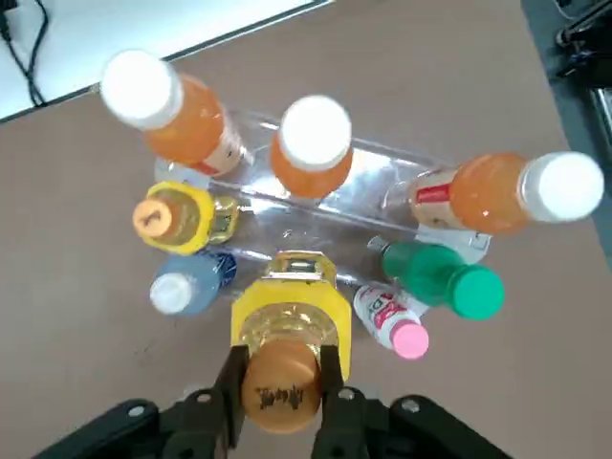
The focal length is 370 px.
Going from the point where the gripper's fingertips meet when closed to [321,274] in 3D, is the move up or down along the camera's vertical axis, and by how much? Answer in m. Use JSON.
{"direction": "up", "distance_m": 0.023}

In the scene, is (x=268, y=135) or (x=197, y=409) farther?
(x=268, y=135)

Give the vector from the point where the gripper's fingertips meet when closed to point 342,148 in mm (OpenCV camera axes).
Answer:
(28, -101, 51)

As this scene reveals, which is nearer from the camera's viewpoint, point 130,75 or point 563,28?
point 130,75

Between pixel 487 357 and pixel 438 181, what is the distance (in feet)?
1.370

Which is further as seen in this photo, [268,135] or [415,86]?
[415,86]

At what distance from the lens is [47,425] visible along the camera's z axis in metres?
0.585

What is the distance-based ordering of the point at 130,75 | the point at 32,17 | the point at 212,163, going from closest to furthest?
the point at 130,75 < the point at 212,163 < the point at 32,17

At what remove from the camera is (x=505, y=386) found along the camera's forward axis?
0.610 metres

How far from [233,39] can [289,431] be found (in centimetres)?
58.1

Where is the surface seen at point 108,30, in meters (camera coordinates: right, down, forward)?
(-0.307, -0.310, 0.567)

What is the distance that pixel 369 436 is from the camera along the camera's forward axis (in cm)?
9.5

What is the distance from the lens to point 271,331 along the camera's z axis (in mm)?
159

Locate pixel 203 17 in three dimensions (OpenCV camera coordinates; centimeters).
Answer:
(-16.1, -33.0, 56.7)

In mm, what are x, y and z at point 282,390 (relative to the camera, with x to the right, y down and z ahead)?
(-9, 55, 128)

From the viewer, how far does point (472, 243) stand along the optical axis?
1.258ft

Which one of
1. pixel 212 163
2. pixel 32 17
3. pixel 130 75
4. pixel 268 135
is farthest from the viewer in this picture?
pixel 32 17

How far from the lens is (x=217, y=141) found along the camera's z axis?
28.3 centimetres

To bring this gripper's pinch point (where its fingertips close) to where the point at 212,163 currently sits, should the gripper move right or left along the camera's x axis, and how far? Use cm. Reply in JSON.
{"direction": "left", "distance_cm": 7.3}

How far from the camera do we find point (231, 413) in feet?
0.391

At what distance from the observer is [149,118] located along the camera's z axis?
0.203m

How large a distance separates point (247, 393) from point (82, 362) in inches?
23.01

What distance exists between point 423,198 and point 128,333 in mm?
495

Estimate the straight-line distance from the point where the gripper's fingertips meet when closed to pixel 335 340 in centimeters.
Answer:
2.7

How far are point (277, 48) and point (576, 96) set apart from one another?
130.7 centimetres

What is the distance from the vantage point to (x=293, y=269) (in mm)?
268

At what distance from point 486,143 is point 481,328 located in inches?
11.77
